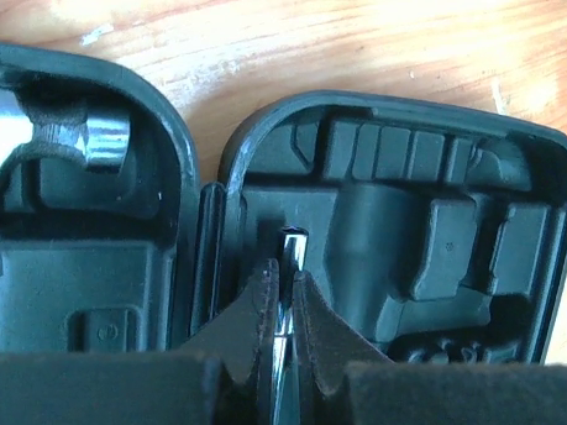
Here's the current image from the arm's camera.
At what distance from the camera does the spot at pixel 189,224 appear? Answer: 5.0 in
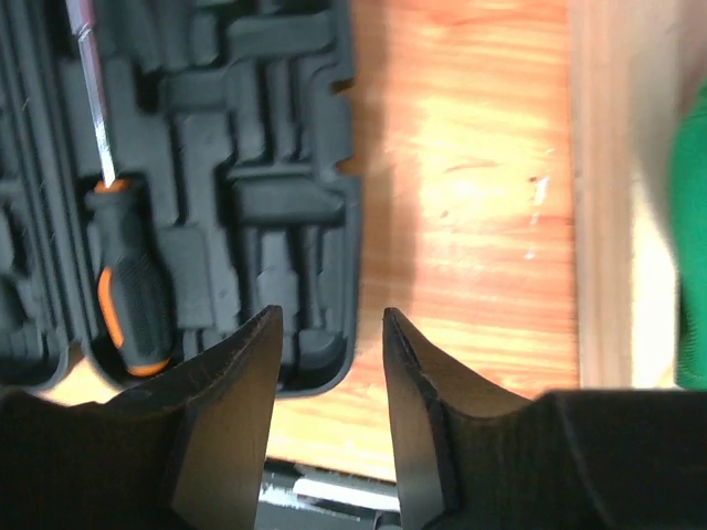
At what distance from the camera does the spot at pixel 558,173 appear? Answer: 8.2 in
